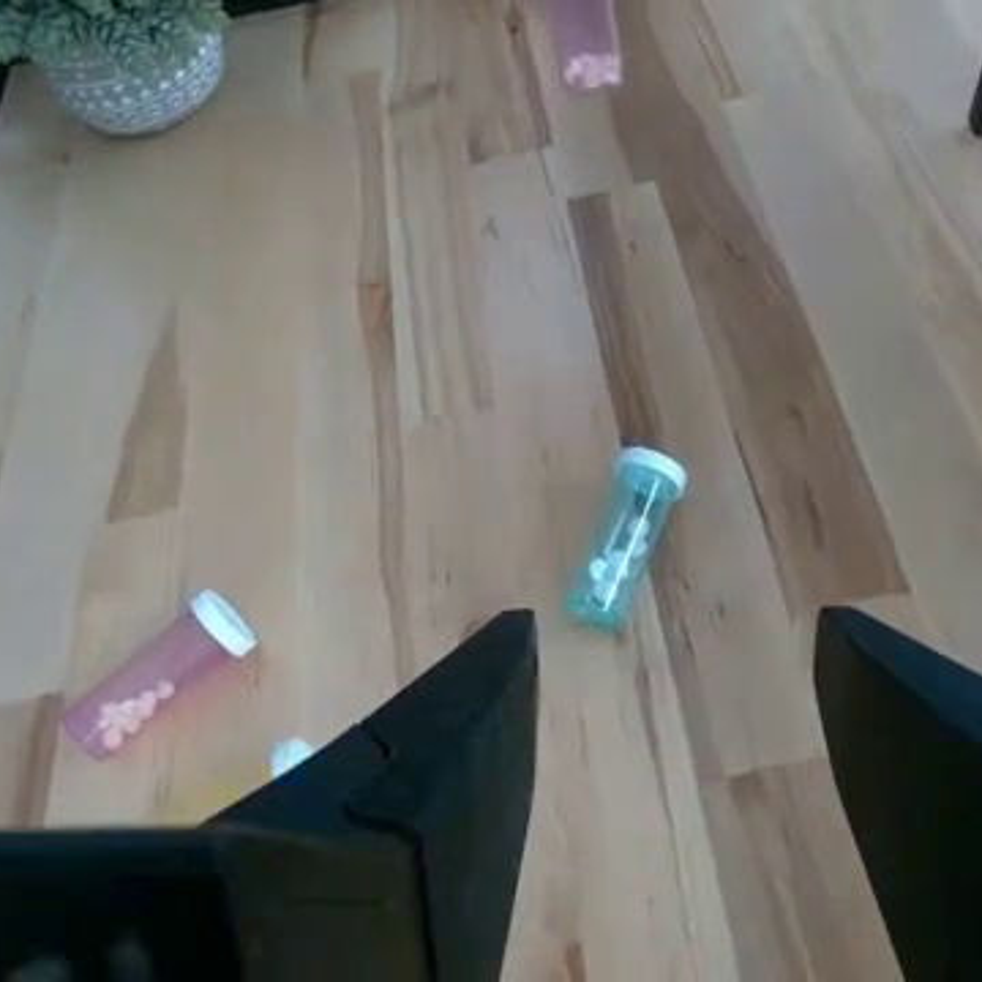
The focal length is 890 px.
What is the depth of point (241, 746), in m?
0.304
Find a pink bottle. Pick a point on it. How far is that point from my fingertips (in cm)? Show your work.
Where the fingertips would meet: pixel (690, 642), depth ~ 10.9 cm
Pink bottle: pixel (203, 642), depth ~ 31.5 cm
Ahead = object depth - fingertip depth = 31.5 - 10.9 = 20.6 cm
Right of the fingertips ~ -15.5 cm
Down from the fingertips ~ 3.6 cm
Total distance = sqrt(ahead**2 + right**2 + down**2) = sqrt(20.6**2 + (-15.5)**2 + 3.6**2) = 26.0 cm
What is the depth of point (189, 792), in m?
0.297
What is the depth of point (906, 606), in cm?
30.6
